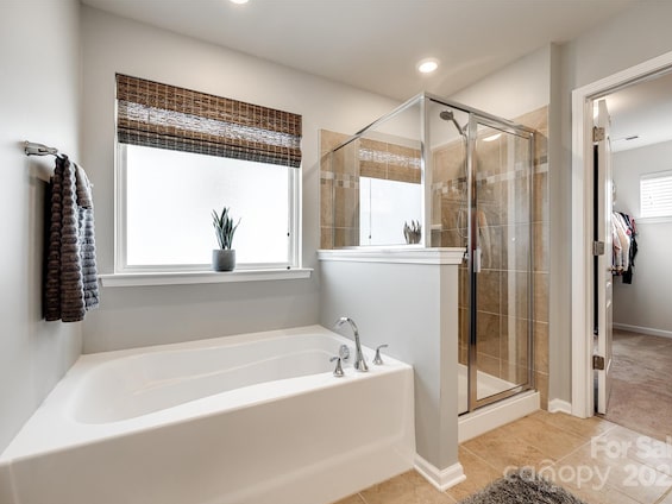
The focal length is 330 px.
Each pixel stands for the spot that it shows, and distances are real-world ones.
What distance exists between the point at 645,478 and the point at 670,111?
3.23 meters

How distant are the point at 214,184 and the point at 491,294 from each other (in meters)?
2.03

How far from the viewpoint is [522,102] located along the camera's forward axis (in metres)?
2.38

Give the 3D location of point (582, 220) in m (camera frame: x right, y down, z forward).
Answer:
(1.54, -0.20, 2.10)

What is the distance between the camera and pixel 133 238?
2.08 metres

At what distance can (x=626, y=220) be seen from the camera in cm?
415

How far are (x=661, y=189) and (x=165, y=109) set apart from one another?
5.37 meters

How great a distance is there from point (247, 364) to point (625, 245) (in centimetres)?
431

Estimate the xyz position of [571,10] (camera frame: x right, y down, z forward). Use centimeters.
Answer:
(136, -139, 193)

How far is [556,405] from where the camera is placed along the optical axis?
87.2 inches

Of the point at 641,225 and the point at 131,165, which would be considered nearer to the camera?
the point at 131,165

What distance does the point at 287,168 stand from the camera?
2570 mm

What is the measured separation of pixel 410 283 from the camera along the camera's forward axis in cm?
172

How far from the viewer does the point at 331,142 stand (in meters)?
2.68

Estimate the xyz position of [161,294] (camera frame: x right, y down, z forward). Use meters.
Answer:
(-1.11, 0.27, 2.11)

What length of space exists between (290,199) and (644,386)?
10.1ft

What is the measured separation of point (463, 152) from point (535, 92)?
2.56 ft

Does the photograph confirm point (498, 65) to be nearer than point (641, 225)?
Yes

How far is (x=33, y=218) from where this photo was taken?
50.1 inches

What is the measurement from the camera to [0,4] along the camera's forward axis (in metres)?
1.01

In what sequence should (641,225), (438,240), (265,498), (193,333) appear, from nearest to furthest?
(265,498)
(438,240)
(193,333)
(641,225)

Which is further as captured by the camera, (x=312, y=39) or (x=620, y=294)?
(x=620, y=294)

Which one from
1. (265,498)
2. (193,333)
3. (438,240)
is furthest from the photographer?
(193,333)
